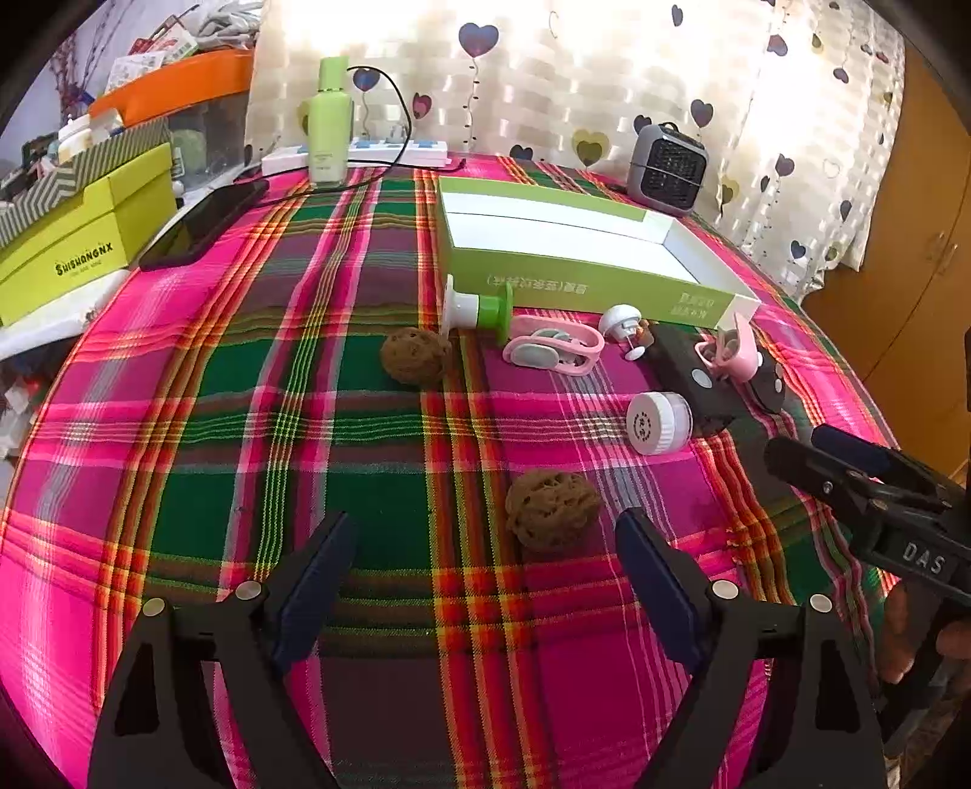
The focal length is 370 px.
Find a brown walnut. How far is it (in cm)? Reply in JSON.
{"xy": [553, 510], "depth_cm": 10.6}
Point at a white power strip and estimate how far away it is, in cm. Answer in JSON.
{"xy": [388, 152], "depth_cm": 37.8}
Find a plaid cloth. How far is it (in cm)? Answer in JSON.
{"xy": [244, 425], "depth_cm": 13.4}
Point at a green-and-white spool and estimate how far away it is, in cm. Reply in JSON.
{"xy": [479, 307], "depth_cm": 16.7}
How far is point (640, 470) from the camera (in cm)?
15.1
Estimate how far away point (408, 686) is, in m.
0.09
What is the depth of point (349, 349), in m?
0.17
